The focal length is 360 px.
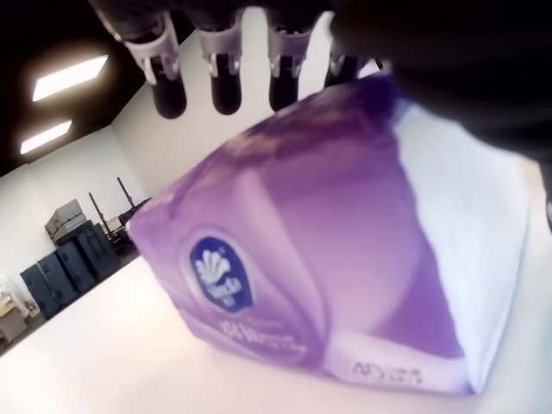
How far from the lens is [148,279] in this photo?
341mm

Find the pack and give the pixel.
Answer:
[329,260]
